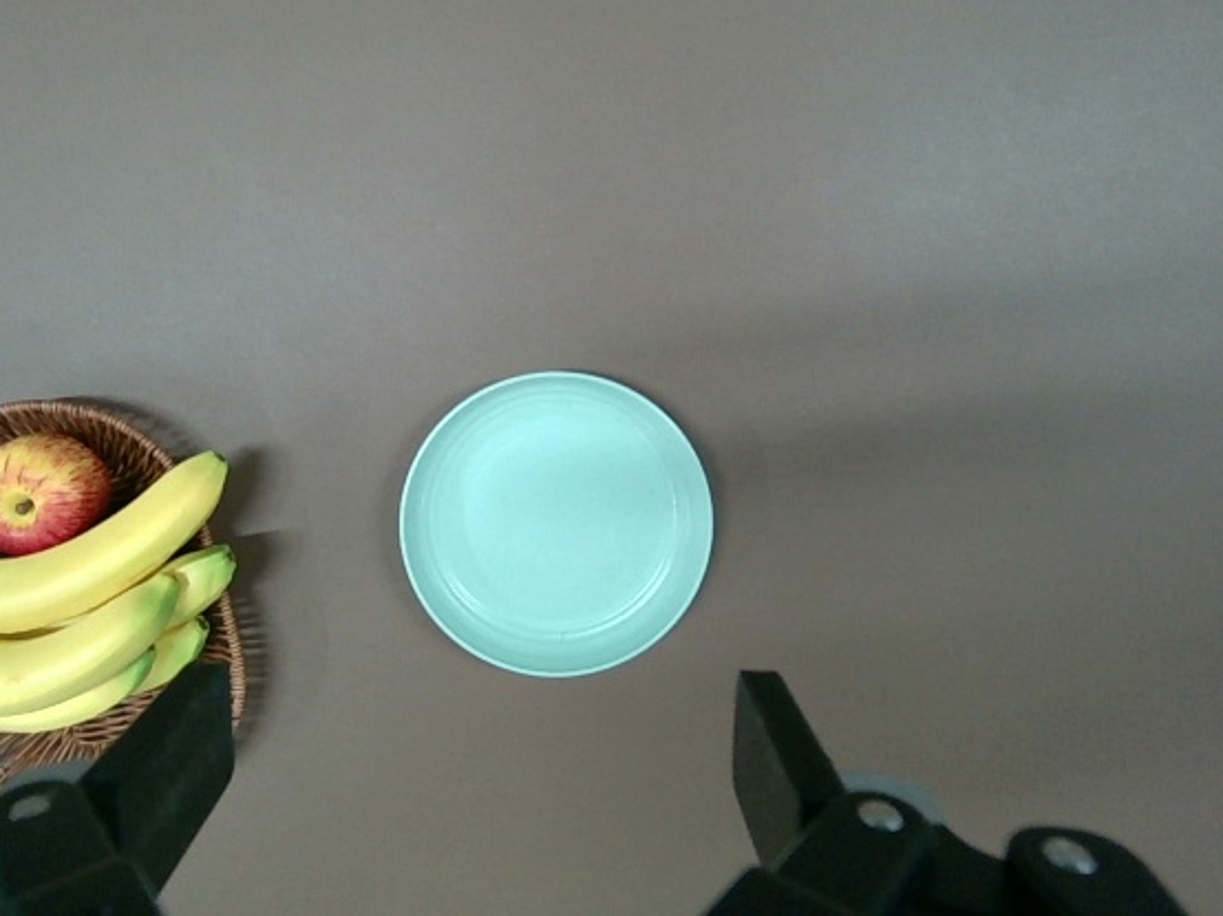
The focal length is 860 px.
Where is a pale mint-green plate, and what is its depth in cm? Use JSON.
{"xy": [559, 506], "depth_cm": 56.2}
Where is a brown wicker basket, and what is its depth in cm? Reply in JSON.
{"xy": [131, 453], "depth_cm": 53.4}
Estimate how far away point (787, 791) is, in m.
0.117
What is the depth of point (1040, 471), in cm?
56.5
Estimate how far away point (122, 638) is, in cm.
47.9
